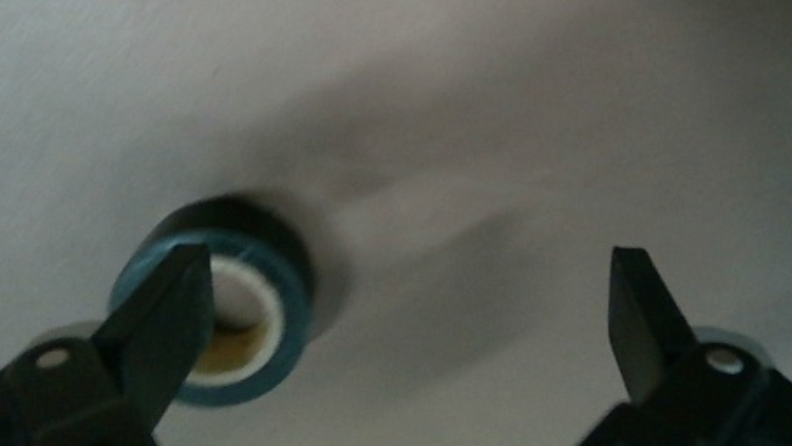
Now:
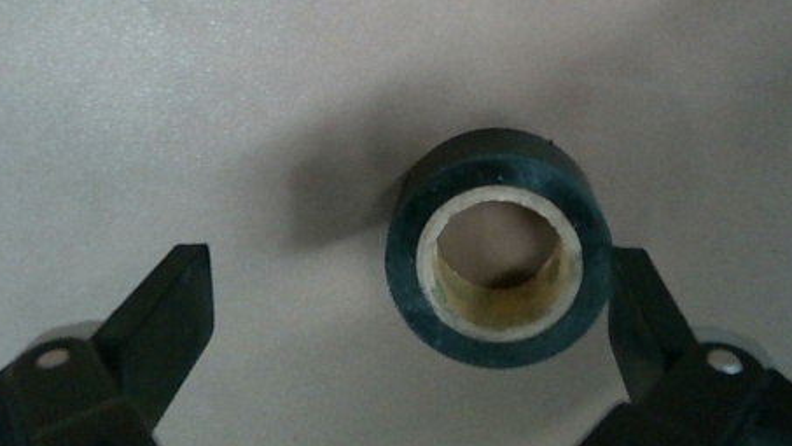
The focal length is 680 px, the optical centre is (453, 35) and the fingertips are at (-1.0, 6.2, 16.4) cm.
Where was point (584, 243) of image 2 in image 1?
[287, 318]
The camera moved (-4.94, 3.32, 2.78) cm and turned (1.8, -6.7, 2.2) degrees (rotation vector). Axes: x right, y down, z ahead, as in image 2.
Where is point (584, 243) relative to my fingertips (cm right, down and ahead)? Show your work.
In image 1: (287, 318)
Lens distortion: small
With the camera's turn undone = (287, 318) rotated by (-1.8, 6.7, -2.2) degrees = (379, 342)
Disparity in x = 379 - 584 = -205 px
Pixels from centre = 379 - 453 = -74 px
Depth = (focal length * move right - pixels from centre * move ahead) / disparity = (680 * (-4.94) - (-74) * 2.78) / (-205) = (-3359.2 - (-205.72)) / (-205) = -3153.48 / (-205) = 15.4 cm
Right of the camera = (x - centre x) * depth / focal length = (584 - 453) * 15.4 / 680 = 3.0 cm
Down from the camera = (y - centre y) * depth / focal length = (243 - 35) * 15.4 / 680 = 4.7 cm
From the fingertips = (right, down, depth) - fingertips = (3.0, 4.7, 15.4) - (-1.0, 6.2, 16.4) = (4.0, -1.5, -1.0) cm
Between the fingers? maybe
